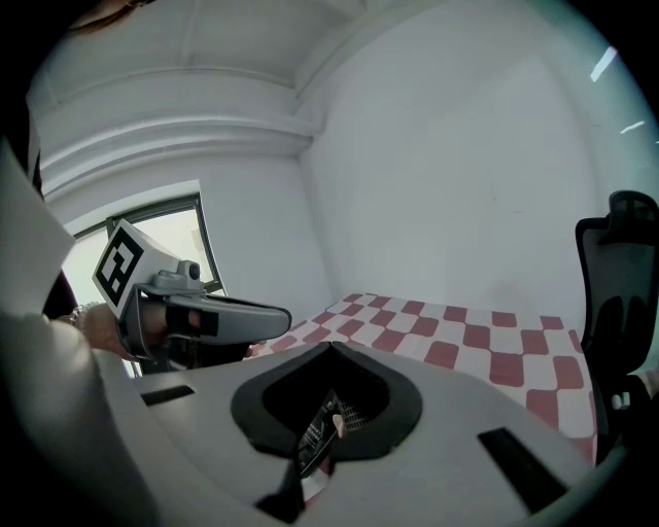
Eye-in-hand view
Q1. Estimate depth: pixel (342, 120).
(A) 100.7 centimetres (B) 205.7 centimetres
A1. (A) 100.7 centimetres

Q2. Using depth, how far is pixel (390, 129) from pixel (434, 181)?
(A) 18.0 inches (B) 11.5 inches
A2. (A) 18.0 inches

